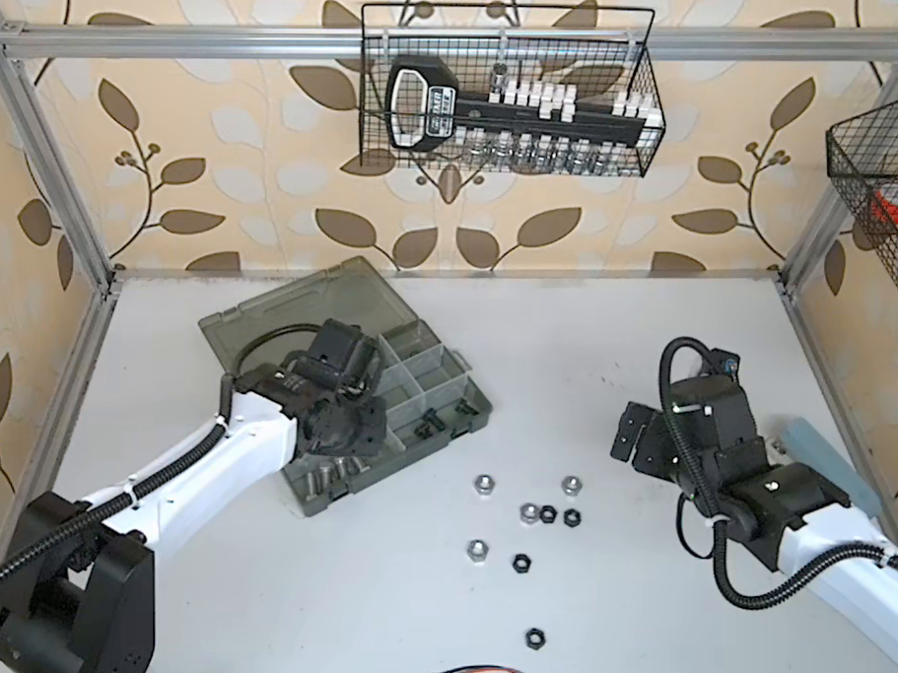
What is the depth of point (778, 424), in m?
1.02
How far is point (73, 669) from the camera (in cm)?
45.1
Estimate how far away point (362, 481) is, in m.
0.97
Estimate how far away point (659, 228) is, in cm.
118.4
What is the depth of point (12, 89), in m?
0.97
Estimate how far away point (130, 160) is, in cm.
109.3
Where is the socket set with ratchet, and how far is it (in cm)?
(511, 122), 85.4 cm
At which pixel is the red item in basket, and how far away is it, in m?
(894, 202), 0.889 m
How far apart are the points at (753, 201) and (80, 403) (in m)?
1.09
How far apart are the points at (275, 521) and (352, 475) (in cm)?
11.7
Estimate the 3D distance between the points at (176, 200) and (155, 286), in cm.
16.5
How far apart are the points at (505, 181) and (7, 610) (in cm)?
88.5
